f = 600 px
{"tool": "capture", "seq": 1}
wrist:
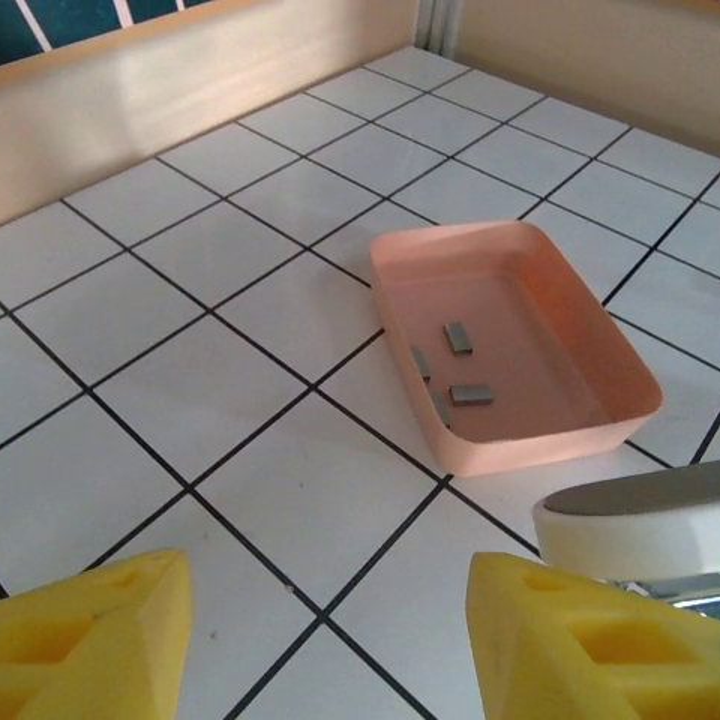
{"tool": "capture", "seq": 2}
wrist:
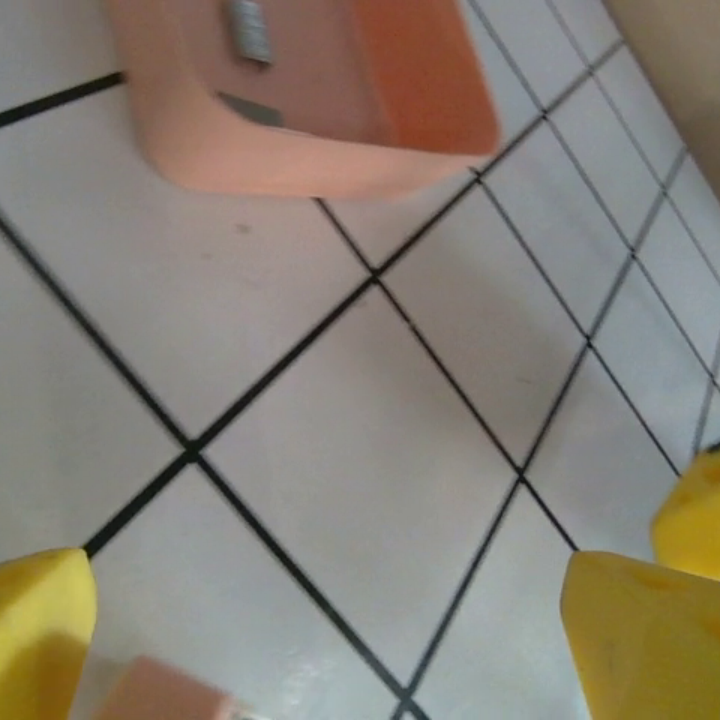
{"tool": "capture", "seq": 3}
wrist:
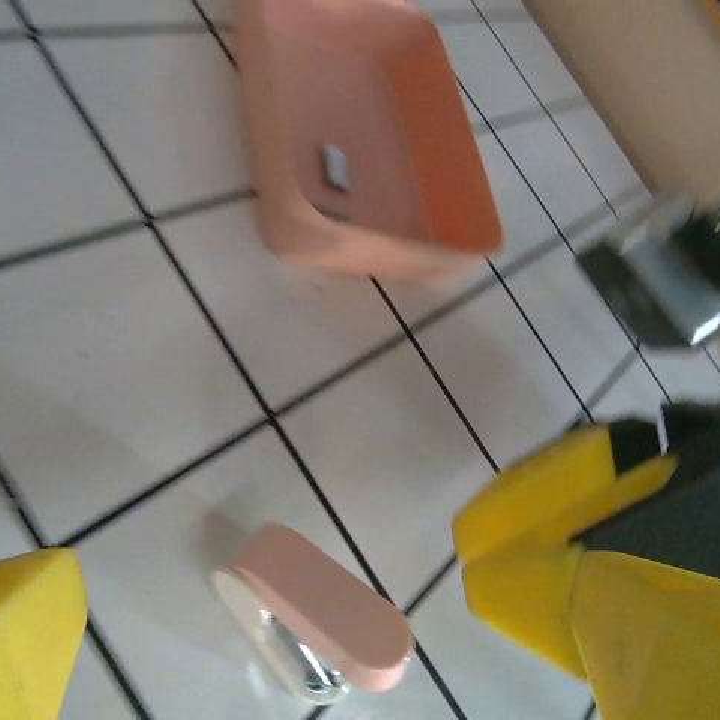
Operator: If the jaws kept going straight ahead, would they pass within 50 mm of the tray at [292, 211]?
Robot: yes
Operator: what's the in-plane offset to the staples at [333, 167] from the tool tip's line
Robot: Shift it 5 mm right and 24 mm up.
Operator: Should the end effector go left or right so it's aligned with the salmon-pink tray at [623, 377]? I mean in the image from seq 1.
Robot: It's right for the salmon-pink tray at [623, 377].
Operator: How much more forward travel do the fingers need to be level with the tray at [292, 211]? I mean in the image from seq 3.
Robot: The tray at [292, 211]: 191 mm.
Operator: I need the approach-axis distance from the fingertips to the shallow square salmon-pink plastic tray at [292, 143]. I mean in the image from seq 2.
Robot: That'd be 98 mm.
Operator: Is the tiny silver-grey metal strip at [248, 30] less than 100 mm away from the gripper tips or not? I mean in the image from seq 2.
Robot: no
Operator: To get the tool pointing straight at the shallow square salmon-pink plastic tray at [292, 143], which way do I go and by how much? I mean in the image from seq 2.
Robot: Shift 9 mm left and 55 mm up.
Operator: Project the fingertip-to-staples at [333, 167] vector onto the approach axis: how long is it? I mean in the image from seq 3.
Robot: Estimated 267 mm.
